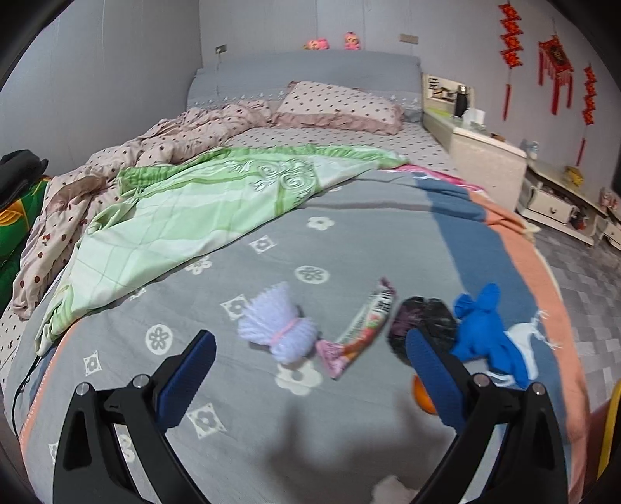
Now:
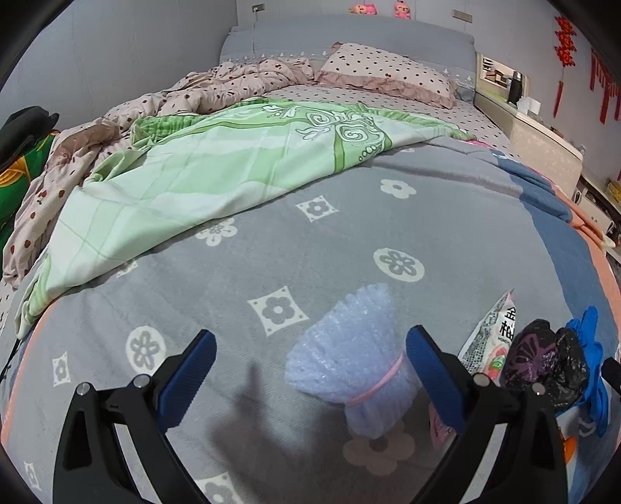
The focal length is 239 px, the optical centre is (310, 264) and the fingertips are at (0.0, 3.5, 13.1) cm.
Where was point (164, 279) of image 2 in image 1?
[166, 297]
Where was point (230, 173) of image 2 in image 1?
[204, 222]
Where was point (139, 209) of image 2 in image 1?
[144, 252]
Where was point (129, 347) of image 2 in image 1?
[148, 338]
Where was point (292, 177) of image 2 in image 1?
[246, 224]
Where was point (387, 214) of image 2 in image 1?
[309, 242]
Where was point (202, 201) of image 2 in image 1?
[187, 244]
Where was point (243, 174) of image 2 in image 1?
[213, 223]
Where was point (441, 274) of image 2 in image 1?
[342, 276]
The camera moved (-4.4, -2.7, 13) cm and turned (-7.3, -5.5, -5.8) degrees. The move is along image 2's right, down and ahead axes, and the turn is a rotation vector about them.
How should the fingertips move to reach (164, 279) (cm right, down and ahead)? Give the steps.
In image 1: (166, 297)
Lens distortion: too large to triangulate
Depth ≈ 20.0 cm
Right of the camera ≈ -14.1 cm
Down from the camera ≈ 1.5 cm
From the fingertips = (right, down, depth) − fingertips = (-14.1, 1.5, 20.0) − (0.0, 3.5, 13.1) = (-14.1, -2.0, 6.9) cm
Between the fingers? no
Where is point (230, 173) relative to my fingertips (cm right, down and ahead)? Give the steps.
In image 1: (204, 222)
Lens distortion: too large to triangulate
Depth ≈ 29.9 cm
Right of the camera ≈ -11.0 cm
Down from the camera ≈ -12.6 cm
From the fingertips = (right, down, depth) − fingertips = (-11.0, -12.6, 29.9) − (0.0, 3.5, 13.1) = (-11.0, -16.1, 16.8) cm
Between the fingers? no
